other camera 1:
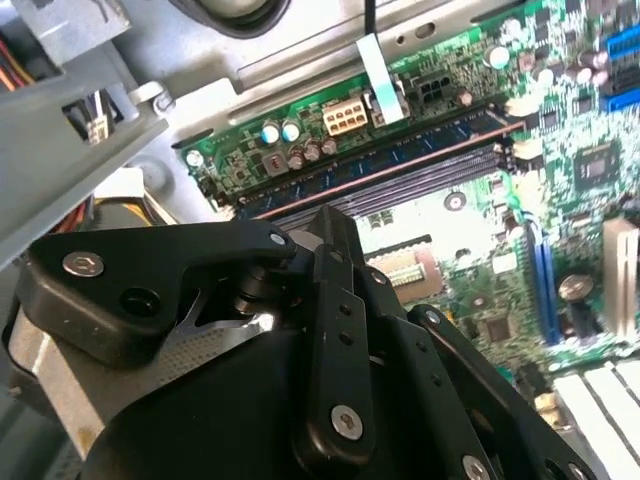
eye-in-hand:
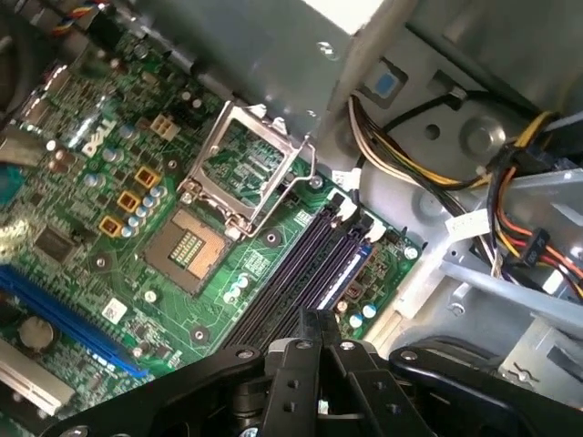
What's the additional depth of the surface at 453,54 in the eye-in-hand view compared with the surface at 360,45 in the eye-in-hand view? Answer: 5.4 inches
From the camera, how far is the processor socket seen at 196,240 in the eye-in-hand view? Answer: 8.7 inches
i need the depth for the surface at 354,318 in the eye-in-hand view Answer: 8.4 inches
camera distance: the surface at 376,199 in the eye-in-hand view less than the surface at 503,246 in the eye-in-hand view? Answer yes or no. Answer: no
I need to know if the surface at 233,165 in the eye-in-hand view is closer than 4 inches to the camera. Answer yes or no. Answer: no
